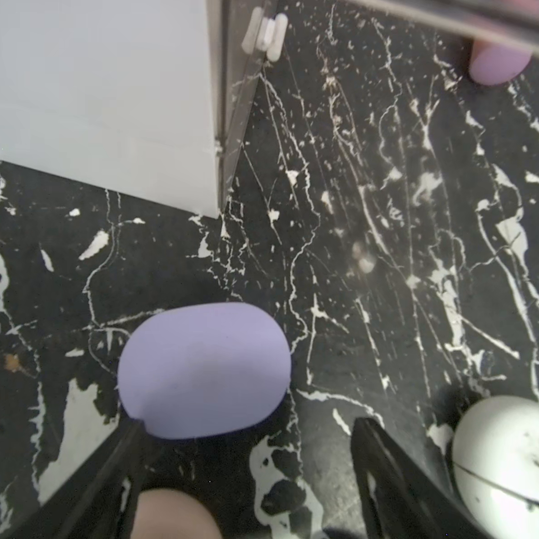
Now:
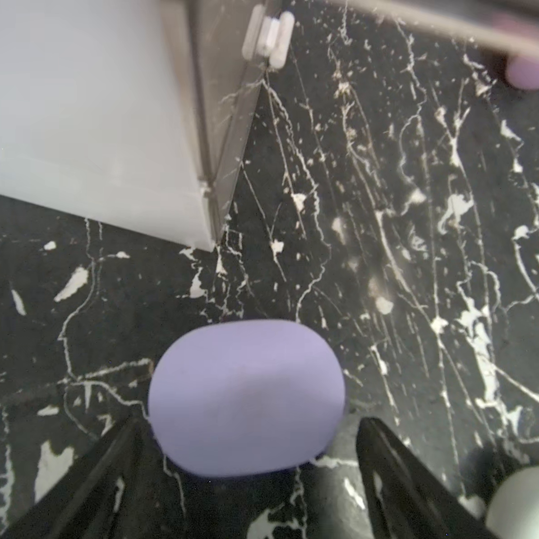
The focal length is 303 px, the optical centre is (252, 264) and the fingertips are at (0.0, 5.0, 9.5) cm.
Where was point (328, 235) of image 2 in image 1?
[318, 206]
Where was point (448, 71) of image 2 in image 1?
[420, 68]
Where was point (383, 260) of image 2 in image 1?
[365, 227]
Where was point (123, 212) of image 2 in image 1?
[139, 182]
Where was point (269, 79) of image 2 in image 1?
[265, 73]
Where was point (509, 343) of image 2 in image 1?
[473, 298]
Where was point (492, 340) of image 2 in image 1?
[459, 295]
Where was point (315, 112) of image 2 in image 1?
[306, 102]
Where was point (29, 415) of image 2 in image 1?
[57, 356]
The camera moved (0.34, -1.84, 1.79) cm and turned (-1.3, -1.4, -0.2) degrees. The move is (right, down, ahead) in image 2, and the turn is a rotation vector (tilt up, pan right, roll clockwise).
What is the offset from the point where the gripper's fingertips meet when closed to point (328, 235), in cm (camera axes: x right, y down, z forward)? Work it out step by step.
Same point in image 1: (318, 206)
Lens distortion: small
Without the rotation = (318, 206) rotated by (1.3, 1.4, 0.2) degrees = (326, 199)
Parallax in y = 199 - 235 = -36 px
Pixels from centre = 199 - 264 = -65 px
Depth = (focal length · move down - pixels from centre · move ahead) / parallax = (303 · (-1.84) - (-65) · 1.79) / (-36) = (-557.52 - (-116.35)) / (-36) = -441.17 / (-36) = 12.3 cm
Right of the camera = (x - centre x) · depth / focal length = (328 - 252) · 12.3 / 303 = 3.1 cm
Down from the camera = (y - centre y) · depth / focal length = (235 - 264) · 12.3 / 303 = -1.2 cm
From the fingertips = (right, down, depth) - fingertips = (3.1, -1.2, 12.3) - (0.0, 5.0, 9.5) = (3.1, -6.2, 2.8) cm
Would the fingertips close on that exact spot? no
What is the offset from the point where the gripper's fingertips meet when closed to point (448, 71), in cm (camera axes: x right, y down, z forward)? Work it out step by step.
Same point in image 1: (420, 68)
Lens distortion: small
Without the rotation = (420, 68) rotated by (1.3, 1.4, 0.2) degrees = (433, 56)
Parallax in x = 433 - 448 = -15 px
Pixels from centre = 433 - 252 = 181 px
Depth = (focal length · move right - pixels from centre · move ahead) / parallax = (303 · 0.34 - 181 · 1.79) / (-15) = (103.02 - 323.99) / (-15) = -220.97 / (-15) = 14.7 cm
Right of the camera ≈ 9.6 cm
Down from the camera ≈ -8.8 cm
From the fingertips = (right, down, depth) - fingertips = (9.6, -8.8, 14.7) - (0.0, 5.0, 9.5) = (9.6, -13.8, 5.2) cm
Would the fingertips close on that exact spot? no
